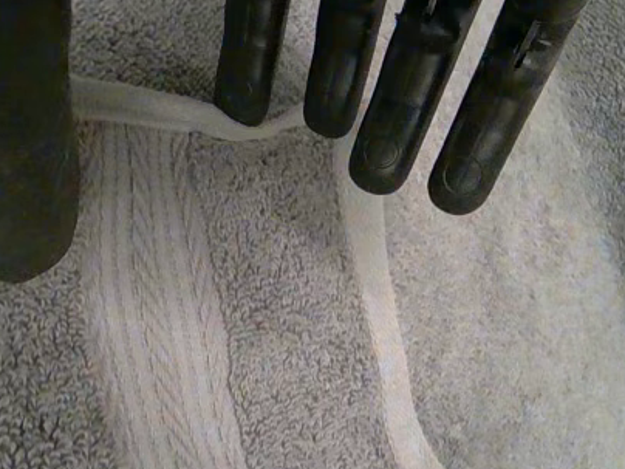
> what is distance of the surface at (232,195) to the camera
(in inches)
6.6 in
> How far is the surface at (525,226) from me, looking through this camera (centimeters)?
26.8 cm
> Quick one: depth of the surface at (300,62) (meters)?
0.191 m
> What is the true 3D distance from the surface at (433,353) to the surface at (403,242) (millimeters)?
41 mm
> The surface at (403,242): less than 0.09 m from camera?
no
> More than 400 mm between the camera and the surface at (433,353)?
no
